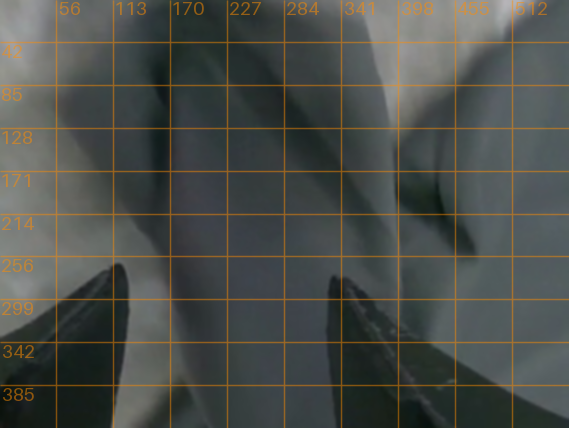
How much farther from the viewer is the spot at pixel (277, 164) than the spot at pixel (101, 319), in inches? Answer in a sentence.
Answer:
I'd say 3.6 inches.
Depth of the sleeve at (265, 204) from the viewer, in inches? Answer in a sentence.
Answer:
Its depth is about 8.4 inches.
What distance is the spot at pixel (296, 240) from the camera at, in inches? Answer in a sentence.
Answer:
It's 8.6 inches away.
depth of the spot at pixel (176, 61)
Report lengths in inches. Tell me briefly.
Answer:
7.7 inches from the camera.
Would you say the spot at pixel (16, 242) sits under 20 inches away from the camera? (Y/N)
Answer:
Y.
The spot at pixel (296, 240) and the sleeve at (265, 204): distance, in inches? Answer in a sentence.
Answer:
The distance is about 0.7 inches.
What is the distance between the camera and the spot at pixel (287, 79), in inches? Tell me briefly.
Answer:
Maybe 8.1 inches.
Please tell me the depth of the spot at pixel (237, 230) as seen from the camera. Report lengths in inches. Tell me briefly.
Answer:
8.3 inches.
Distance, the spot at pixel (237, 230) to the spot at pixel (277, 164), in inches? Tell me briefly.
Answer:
About 0.9 inches.
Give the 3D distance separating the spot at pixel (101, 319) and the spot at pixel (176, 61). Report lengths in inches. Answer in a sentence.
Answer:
I get 3.8 inches.
